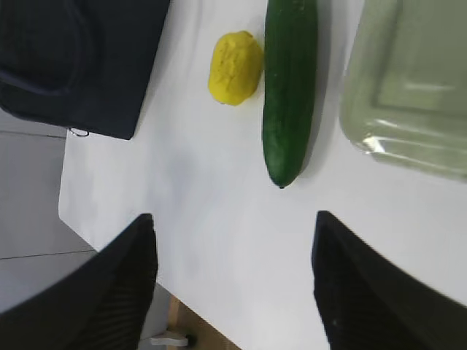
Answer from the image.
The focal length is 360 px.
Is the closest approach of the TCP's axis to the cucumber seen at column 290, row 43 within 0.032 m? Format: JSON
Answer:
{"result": false}
